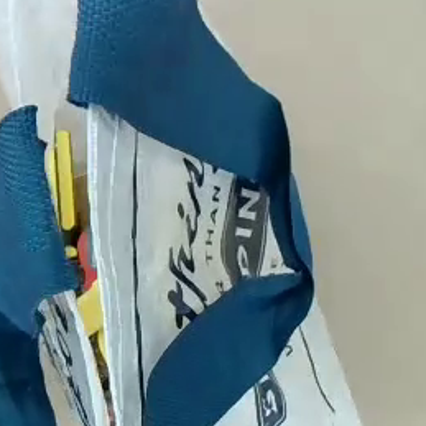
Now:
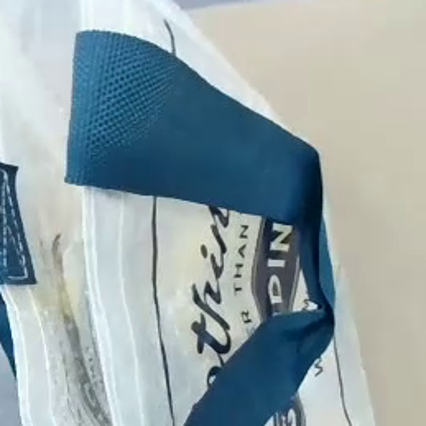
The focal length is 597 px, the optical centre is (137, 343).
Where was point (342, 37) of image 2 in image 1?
out of view
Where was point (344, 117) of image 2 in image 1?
out of view
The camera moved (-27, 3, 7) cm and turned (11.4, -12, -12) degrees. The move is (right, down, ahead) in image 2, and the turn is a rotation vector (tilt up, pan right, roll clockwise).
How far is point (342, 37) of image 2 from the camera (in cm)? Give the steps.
Same point in image 1: out of view, so can't triangulate
Depth by eye ≈ 36.6 cm
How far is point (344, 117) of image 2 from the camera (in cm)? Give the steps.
Same point in image 1: out of view, so can't triangulate
Depth by eye ≈ 37.6 cm
